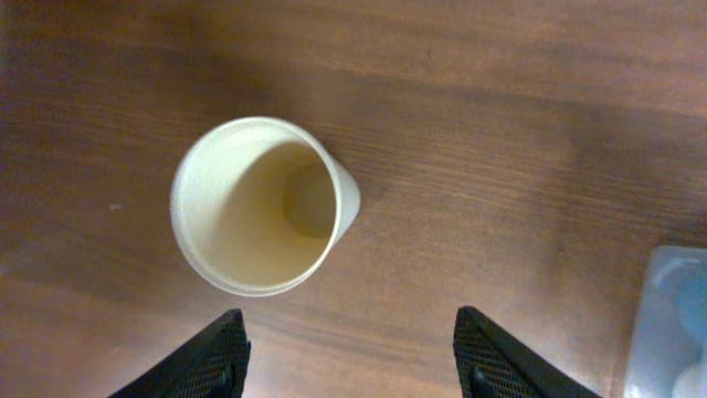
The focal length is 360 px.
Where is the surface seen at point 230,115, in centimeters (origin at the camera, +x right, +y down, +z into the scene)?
(-12.8, -8.7, 36.8)

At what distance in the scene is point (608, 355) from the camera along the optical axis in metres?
0.32

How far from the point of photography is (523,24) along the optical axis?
0.32 m

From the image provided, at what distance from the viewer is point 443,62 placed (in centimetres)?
33.3

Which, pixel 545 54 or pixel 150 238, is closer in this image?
pixel 545 54

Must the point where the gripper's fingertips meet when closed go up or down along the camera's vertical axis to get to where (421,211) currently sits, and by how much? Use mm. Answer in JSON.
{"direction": "up", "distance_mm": 23}

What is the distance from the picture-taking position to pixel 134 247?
389mm

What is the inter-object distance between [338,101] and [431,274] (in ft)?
0.62

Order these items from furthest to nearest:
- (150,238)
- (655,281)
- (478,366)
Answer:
(150,238), (655,281), (478,366)

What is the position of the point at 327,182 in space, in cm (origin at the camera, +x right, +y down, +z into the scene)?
(-2.7, -1.7, 35.3)

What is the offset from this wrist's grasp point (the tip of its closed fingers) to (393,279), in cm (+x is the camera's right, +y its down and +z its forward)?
(3.8, 4.2, 24.9)

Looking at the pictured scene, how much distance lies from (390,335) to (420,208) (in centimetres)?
12.6

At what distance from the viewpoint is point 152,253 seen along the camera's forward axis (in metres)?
0.39

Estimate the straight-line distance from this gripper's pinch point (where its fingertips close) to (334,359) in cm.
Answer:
28.9

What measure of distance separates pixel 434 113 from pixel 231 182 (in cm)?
19.9

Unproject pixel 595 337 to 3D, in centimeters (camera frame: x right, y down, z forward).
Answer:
(21.5, 12.3, 31.6)

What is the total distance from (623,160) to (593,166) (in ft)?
0.08

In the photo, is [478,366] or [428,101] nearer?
[478,366]

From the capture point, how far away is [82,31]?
1.296 ft

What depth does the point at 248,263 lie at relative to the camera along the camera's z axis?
215mm

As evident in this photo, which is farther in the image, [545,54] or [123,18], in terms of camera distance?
[123,18]

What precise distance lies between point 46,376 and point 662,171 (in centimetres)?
66.9

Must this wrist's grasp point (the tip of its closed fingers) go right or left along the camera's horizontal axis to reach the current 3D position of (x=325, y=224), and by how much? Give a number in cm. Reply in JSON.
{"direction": "left", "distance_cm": 2.8}

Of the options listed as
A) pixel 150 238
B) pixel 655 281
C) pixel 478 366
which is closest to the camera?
pixel 478 366

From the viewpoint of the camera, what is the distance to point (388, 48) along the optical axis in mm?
341

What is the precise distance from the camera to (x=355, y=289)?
35.0cm

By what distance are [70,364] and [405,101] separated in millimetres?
472
